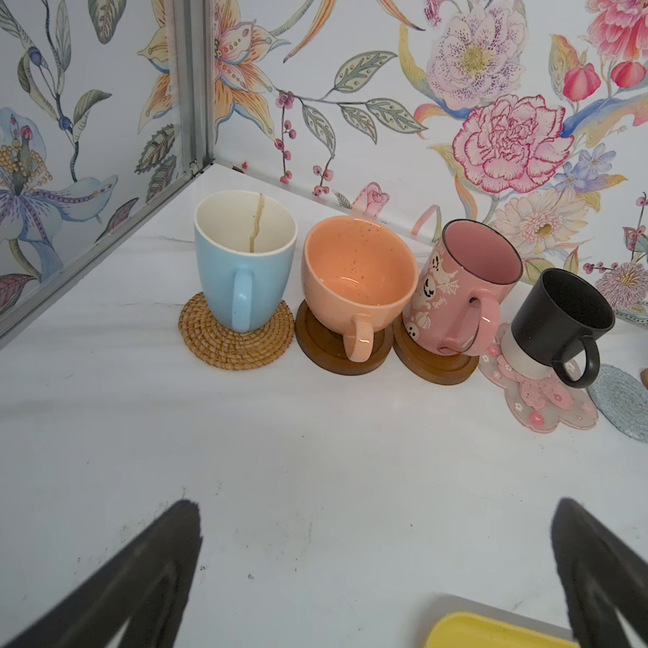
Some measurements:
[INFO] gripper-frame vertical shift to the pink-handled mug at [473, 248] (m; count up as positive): -0.03
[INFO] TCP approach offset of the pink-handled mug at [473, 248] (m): 0.32
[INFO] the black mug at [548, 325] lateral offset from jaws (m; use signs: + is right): +0.19
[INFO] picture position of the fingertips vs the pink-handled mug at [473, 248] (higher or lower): lower
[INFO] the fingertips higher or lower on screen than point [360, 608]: higher
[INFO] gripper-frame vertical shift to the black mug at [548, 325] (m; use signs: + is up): -0.10
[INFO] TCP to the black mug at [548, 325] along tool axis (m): 0.28
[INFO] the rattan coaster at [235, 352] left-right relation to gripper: left
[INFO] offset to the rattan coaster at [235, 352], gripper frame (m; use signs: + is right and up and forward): [-0.13, -0.09, +0.23]
